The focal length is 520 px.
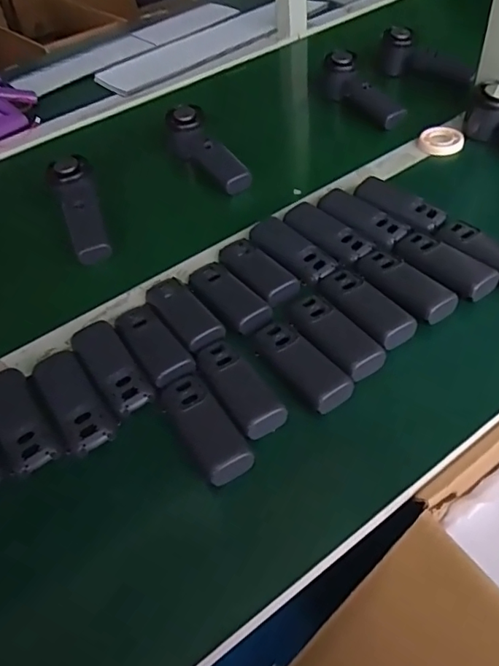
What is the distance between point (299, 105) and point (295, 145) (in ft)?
0.255

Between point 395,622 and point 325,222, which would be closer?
point 395,622

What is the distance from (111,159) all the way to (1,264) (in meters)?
0.636

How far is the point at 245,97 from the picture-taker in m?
0.978

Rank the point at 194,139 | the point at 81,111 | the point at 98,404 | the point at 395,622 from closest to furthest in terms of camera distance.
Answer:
1. the point at 395,622
2. the point at 98,404
3. the point at 194,139
4. the point at 81,111

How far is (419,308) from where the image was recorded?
47.8 cm

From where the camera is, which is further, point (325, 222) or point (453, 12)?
point (453, 12)

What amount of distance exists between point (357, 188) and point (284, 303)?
0.624 ft

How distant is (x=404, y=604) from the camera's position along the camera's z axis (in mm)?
374

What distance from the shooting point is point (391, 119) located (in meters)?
0.706

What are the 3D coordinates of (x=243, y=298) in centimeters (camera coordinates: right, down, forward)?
(-0.6, -3.4, 51.2)

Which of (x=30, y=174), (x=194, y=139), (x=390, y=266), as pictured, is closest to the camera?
(x=390, y=266)

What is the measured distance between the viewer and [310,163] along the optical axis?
112.7cm

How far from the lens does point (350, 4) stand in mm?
1029

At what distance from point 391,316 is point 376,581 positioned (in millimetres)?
223

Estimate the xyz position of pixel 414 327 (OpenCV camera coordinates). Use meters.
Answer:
(0.150, -0.005, 0.473)

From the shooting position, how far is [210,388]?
447mm

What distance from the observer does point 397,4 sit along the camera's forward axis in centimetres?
107.0

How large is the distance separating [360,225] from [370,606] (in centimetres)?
36.8

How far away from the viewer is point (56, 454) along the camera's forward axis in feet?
1.425

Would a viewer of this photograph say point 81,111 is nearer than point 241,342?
No

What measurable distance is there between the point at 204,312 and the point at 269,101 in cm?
67.2

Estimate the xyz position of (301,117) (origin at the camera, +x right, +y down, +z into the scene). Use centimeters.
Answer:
(10.7, -43.8, 106.4)
